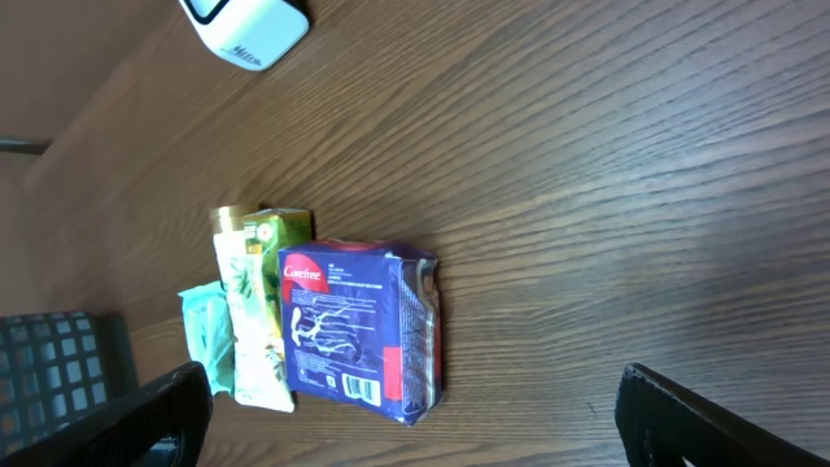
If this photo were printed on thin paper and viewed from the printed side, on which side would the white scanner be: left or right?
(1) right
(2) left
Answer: (2)
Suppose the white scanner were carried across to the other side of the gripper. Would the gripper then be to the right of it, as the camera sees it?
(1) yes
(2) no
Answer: (2)
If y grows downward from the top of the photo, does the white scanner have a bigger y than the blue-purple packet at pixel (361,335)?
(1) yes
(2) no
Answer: (2)
